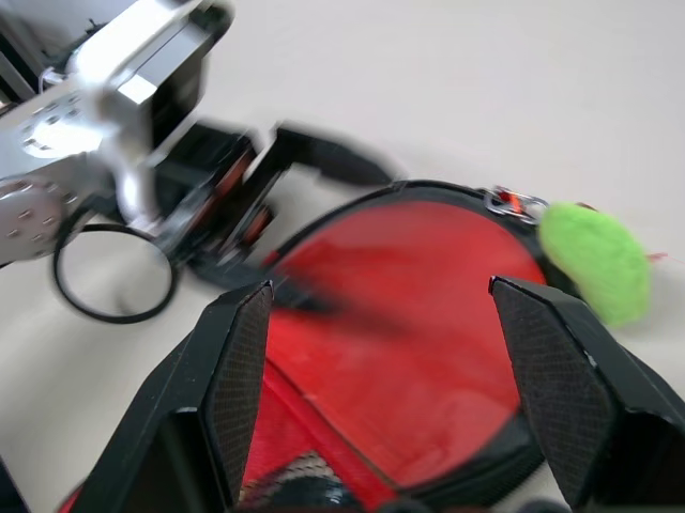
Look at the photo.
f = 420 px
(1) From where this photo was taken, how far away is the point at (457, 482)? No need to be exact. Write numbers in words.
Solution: seventeen centimetres
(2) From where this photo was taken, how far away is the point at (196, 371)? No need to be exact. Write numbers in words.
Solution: six centimetres
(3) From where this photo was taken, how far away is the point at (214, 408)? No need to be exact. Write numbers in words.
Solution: six centimetres
